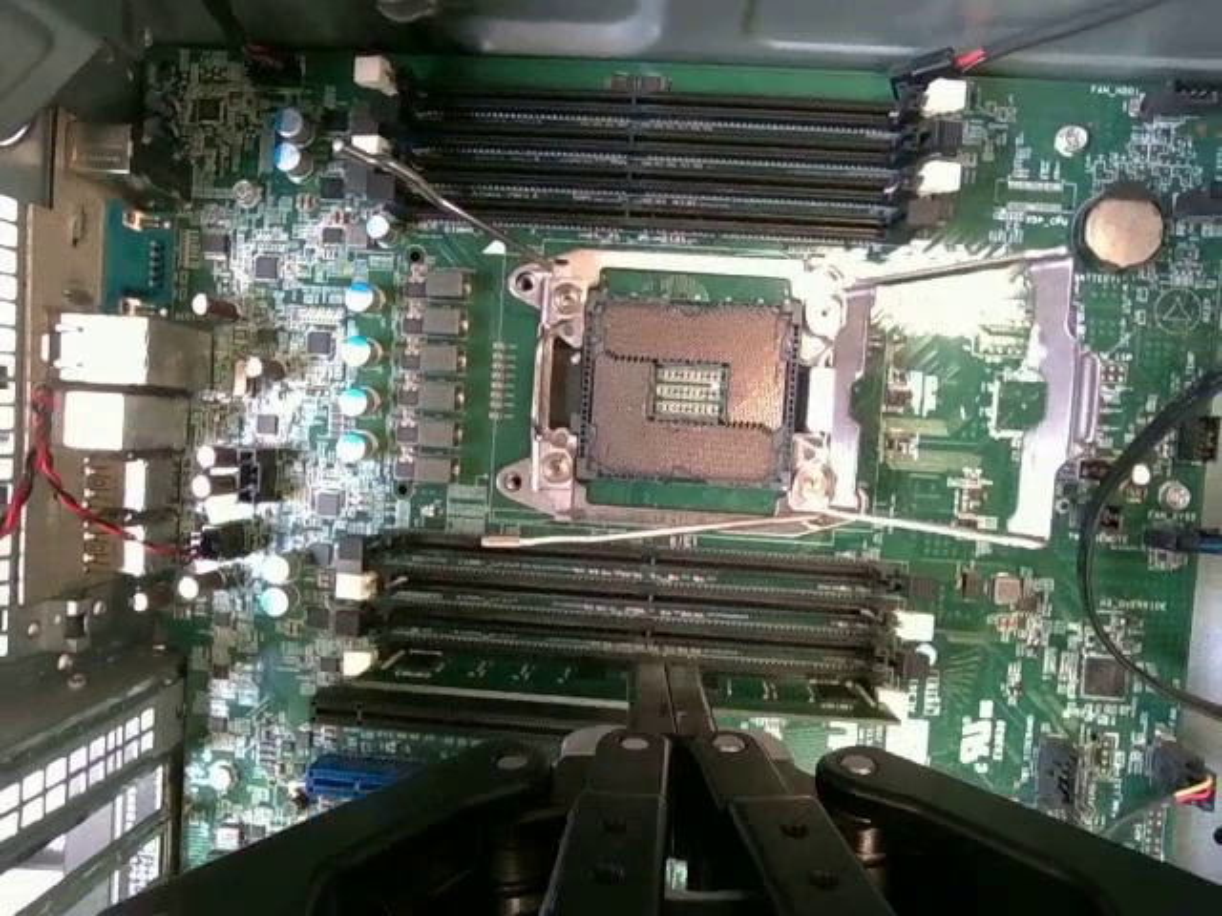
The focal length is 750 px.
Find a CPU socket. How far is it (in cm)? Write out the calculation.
Location: (688, 392)
Edges: (583, 386), (793, 396)
Apparent size = √((793 - 583)² + (396 - 386)²) = 210 px
Physical size ≈ 5.8 cm
Depth = focal length · physical size / apparent size = 750 · 5.8 / 210 = 20.7 cm
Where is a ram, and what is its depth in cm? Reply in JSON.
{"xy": [480, 665], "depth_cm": 20.2}
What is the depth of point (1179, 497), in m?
0.201
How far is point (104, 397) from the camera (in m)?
0.190
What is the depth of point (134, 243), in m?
0.211
